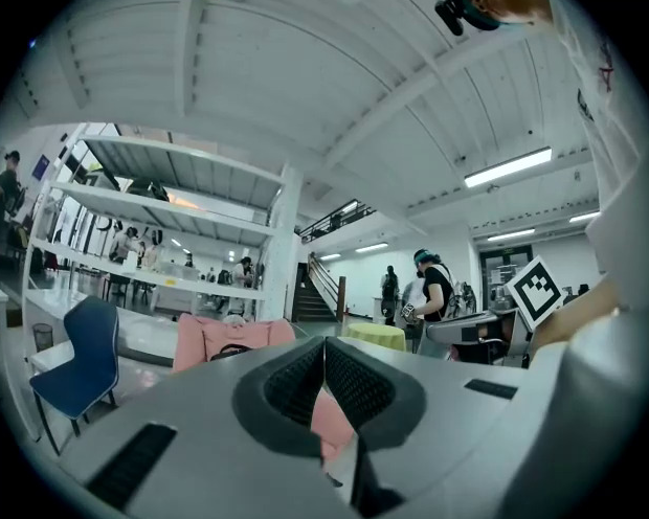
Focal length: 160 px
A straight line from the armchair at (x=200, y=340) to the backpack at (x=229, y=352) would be 0.20 m long.
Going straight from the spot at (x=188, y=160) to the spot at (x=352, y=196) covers 2.24 m.
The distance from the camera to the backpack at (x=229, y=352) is 0.57 m.
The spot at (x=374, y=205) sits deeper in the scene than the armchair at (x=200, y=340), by 2.09 m.
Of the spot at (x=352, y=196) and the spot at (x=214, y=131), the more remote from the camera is the spot at (x=352, y=196).
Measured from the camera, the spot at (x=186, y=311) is 1.34 m away.
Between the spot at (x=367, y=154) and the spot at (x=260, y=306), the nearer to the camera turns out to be the spot at (x=260, y=306).
